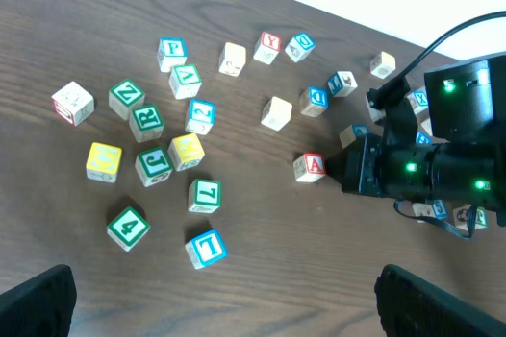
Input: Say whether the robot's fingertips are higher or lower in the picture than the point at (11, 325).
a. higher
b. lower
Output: a.
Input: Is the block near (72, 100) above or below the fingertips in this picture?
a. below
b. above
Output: b.
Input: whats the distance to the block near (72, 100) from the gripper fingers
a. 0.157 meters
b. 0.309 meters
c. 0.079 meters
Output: b.
